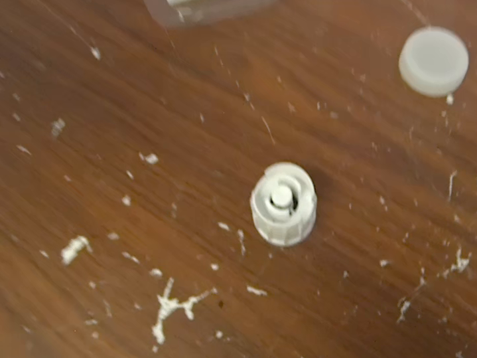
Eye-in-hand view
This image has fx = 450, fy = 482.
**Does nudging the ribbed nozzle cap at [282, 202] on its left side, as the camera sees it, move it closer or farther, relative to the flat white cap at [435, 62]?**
Closer

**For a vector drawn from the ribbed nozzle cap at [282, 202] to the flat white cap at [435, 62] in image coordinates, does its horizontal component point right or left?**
Right

